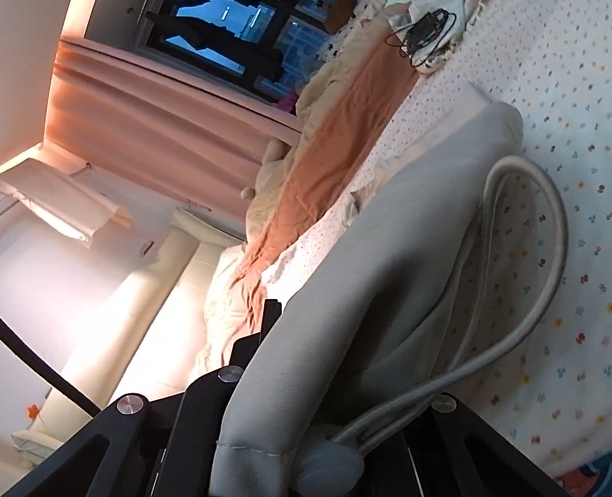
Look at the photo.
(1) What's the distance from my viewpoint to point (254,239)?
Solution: 1.29m
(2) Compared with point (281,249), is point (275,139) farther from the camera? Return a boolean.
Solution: true
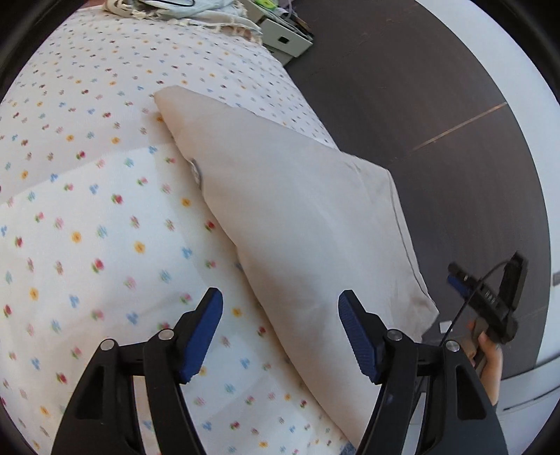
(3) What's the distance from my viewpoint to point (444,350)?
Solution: 0.06m
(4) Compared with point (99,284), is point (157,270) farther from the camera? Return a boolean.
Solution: true
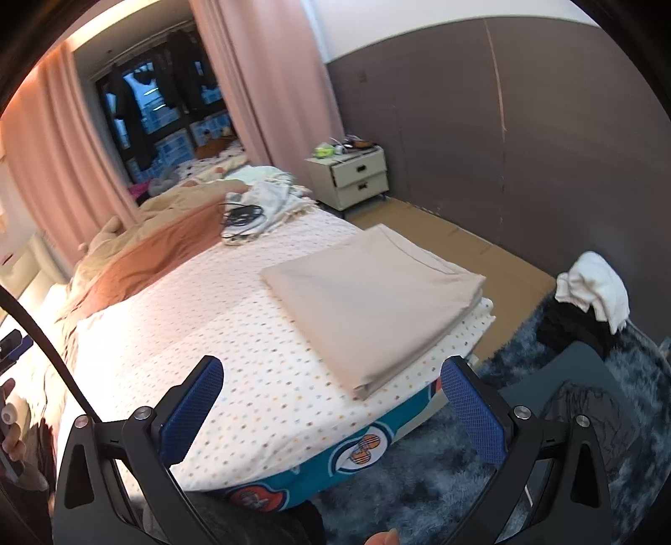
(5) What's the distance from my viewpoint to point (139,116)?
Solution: 1.37m
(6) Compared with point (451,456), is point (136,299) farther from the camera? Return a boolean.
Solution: true
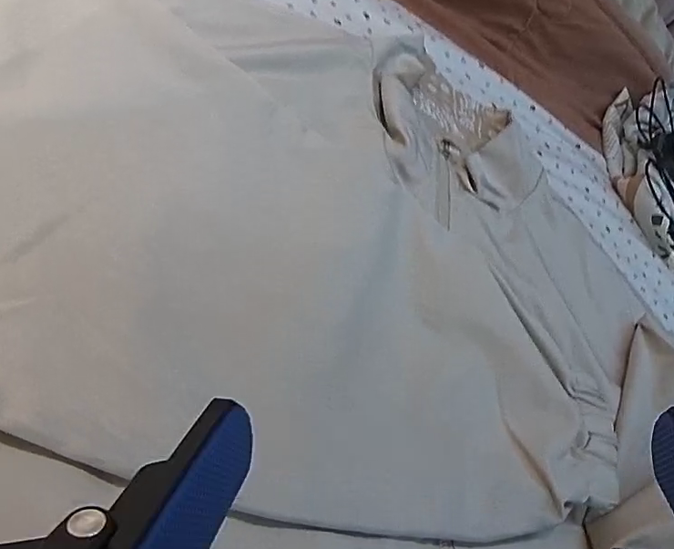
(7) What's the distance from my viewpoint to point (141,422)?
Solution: 0.20m
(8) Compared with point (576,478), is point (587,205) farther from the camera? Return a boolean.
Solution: true
